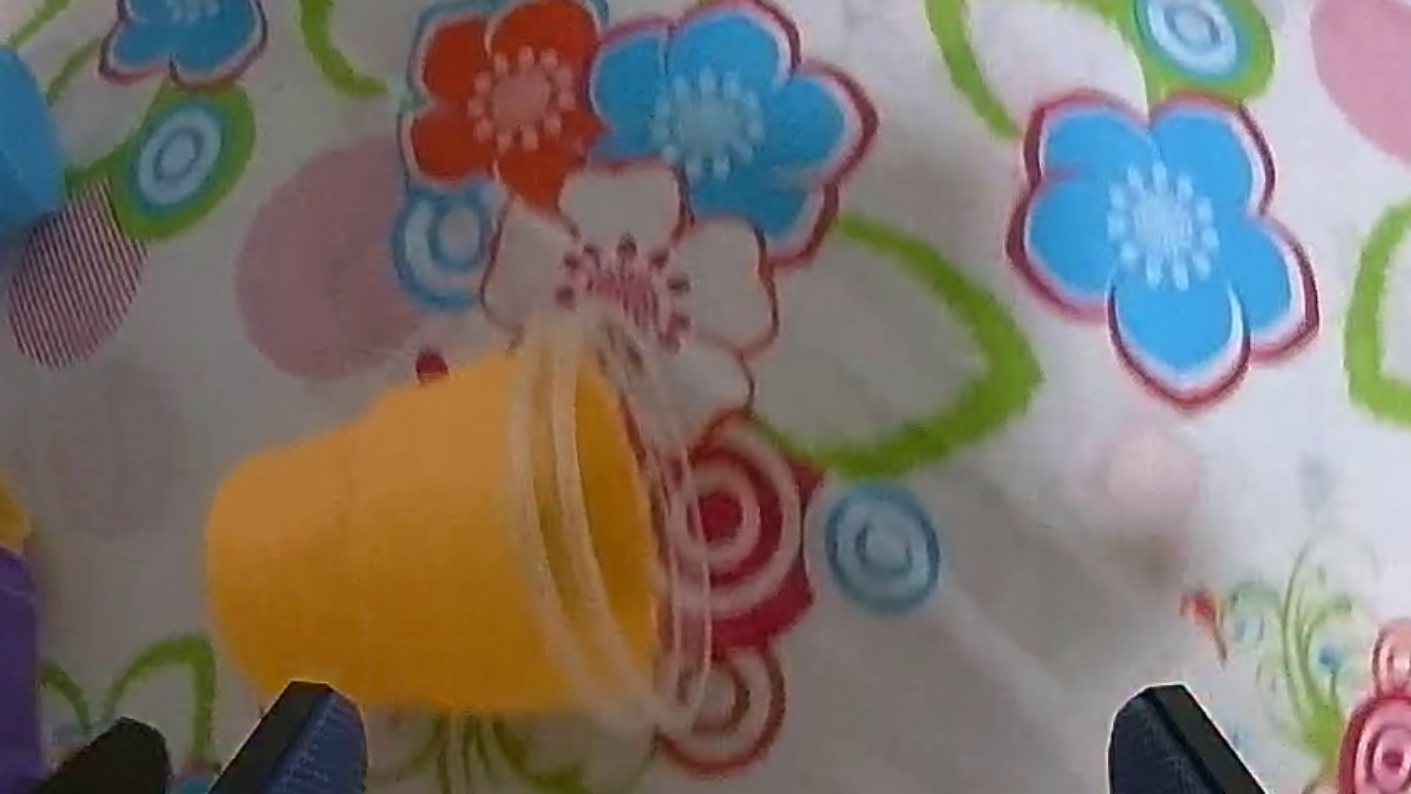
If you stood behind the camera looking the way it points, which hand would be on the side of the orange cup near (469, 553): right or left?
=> Left
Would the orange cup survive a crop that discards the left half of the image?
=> No
